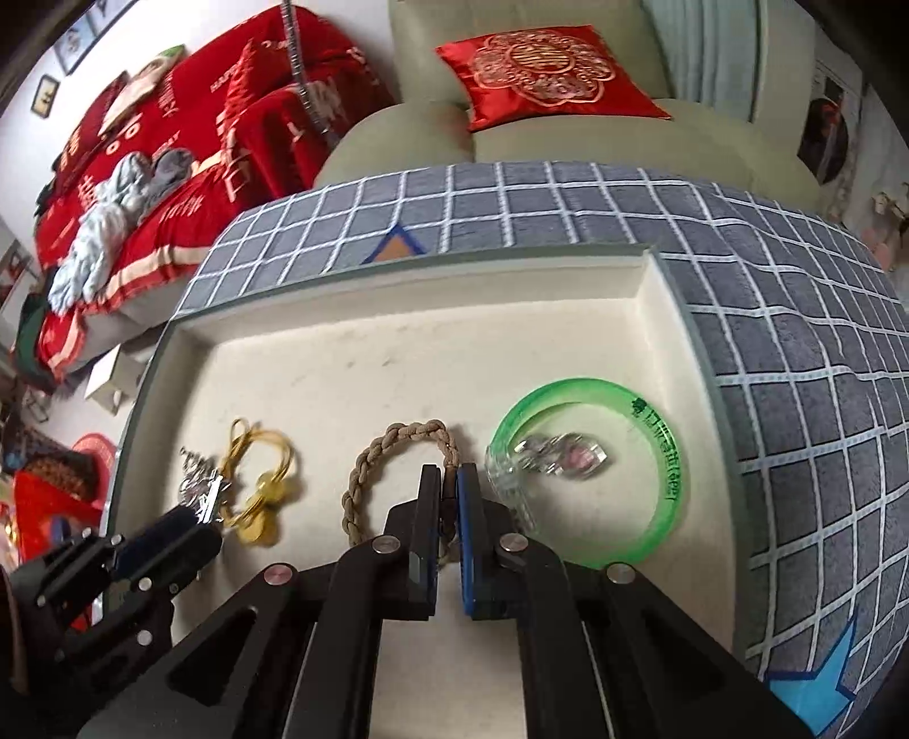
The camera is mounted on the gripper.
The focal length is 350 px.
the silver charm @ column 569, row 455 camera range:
12 cm.
